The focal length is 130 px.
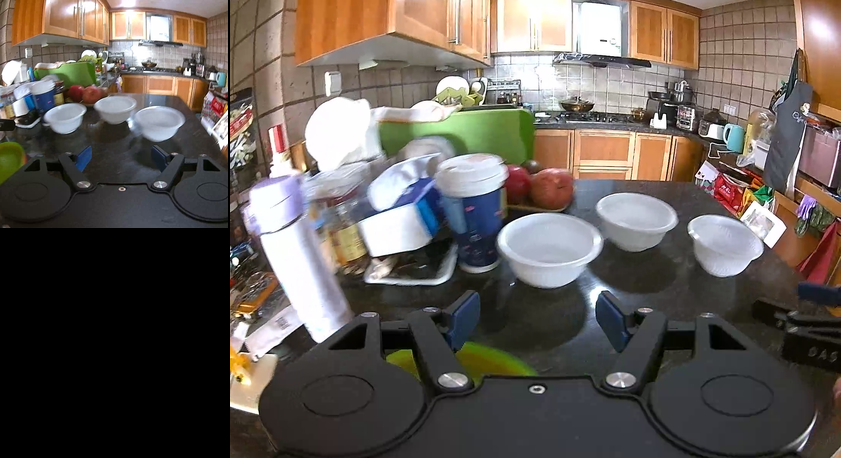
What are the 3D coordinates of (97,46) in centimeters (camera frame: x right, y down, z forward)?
(-34.3, -131.0, 227.2)

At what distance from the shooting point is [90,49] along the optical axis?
2.288m

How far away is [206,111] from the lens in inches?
78.22

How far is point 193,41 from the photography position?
2.108 m

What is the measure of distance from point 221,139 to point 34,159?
1650mm

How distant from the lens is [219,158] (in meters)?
0.231

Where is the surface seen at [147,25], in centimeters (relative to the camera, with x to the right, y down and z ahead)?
(66.3, -184.5, 221.7)

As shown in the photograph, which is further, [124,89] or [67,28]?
[124,89]

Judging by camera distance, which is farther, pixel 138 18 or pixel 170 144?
pixel 138 18

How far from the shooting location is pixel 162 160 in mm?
92

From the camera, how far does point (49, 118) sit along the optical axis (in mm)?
361

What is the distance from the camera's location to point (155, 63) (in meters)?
2.502

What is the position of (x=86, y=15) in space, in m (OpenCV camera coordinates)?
(-0.343, -1.161, 1.196)

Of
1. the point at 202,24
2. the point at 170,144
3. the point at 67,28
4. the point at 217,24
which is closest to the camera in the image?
the point at 170,144

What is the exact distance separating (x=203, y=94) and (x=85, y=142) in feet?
9.344

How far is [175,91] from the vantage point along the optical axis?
244.4 cm

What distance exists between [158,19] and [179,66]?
121.1 cm

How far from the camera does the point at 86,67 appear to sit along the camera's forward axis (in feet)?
2.116

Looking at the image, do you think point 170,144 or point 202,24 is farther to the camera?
point 202,24

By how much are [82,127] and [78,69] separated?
39.3 centimetres

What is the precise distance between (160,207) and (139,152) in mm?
258

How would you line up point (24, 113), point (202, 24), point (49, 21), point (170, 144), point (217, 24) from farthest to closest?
point (202, 24)
point (217, 24)
point (49, 21)
point (24, 113)
point (170, 144)

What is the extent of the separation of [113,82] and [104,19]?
1.271 metres
